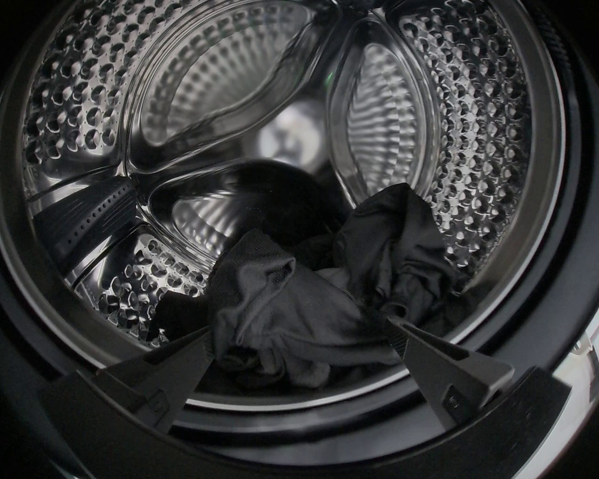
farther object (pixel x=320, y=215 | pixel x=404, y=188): pixel x=320, y=215
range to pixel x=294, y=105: 0.159 meters
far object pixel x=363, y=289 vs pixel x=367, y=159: pixel x=367, y=159
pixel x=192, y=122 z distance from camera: 0.164 meters
